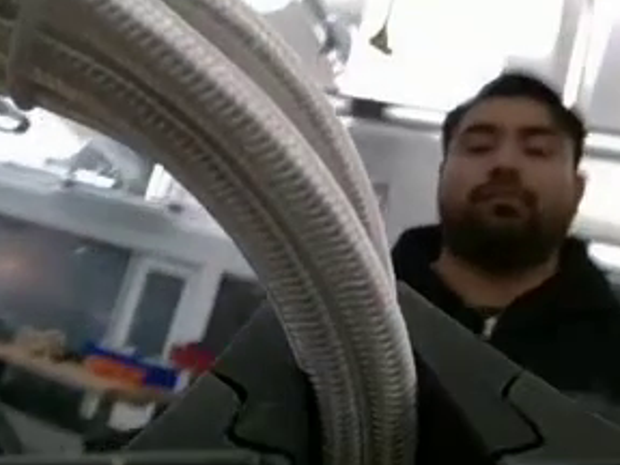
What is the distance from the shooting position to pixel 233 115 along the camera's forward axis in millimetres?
67

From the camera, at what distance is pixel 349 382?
7.5 cm

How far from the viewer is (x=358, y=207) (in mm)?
77

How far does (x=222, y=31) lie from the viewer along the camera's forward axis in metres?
0.069

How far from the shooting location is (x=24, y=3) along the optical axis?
0.203 ft

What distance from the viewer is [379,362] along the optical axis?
76mm

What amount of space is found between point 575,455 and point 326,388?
0.025 metres

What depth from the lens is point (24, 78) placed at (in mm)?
65

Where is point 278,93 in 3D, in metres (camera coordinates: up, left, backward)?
(0.014, 0.003, -0.072)

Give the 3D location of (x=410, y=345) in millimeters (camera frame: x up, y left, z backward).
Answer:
(-12, -11, -77)

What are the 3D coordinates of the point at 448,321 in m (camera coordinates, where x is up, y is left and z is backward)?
(-0.011, -0.018, -0.092)

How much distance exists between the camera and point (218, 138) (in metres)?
0.067

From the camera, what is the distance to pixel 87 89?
2.59 inches
